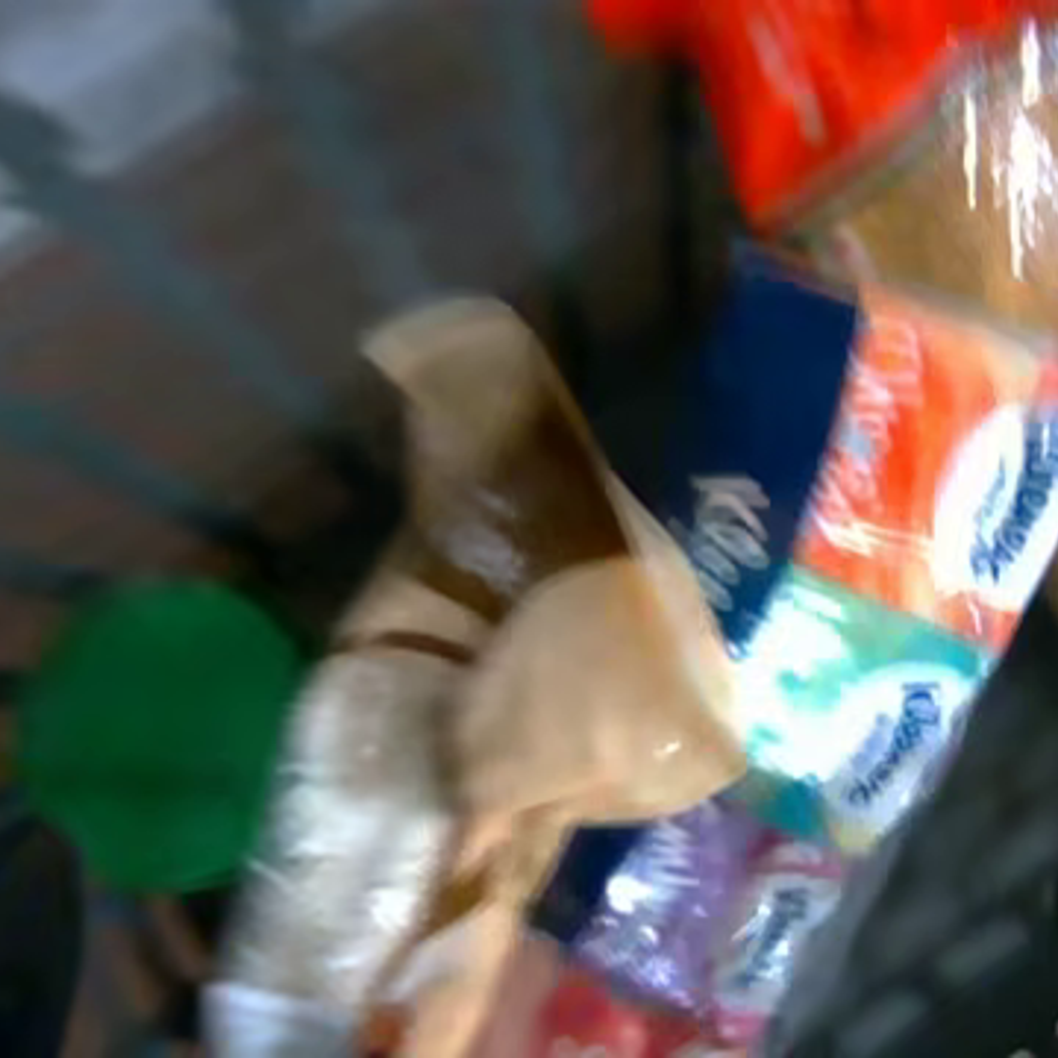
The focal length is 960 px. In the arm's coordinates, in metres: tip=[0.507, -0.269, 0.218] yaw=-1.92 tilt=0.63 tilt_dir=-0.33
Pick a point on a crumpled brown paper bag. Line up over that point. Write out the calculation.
Crumpled brown paper bag: pixel (545, 636)
Where the gripper would land: (606, 802)
Error right in the image ~ -0.011 m
Error up in the image ~ 0.028 m
Image right, in the arm's axes = (cos(yaw), sin(yaw)) = (cos(-1.92), sin(-1.92)) = (-0.342, -0.940)
Image up, in the arm's axes = (-sin(yaw), cos(yaw)) = (0.940, -0.342)
Move = error right * image right + error up * image up = -0.011 * (-0.342, -0.940) + 0.028 * (0.940, -0.342) = (0.030, 0.001) m
Goal = tip + move = (0.507, -0.269) + (0.030, 0.001) = (0.537, -0.268) m
Distance to move = sqrt(0.030**2 + 0.001**2) = 0.030 m
Lined up already (within 0.02 m)? 0.030 >= 0.02, so no
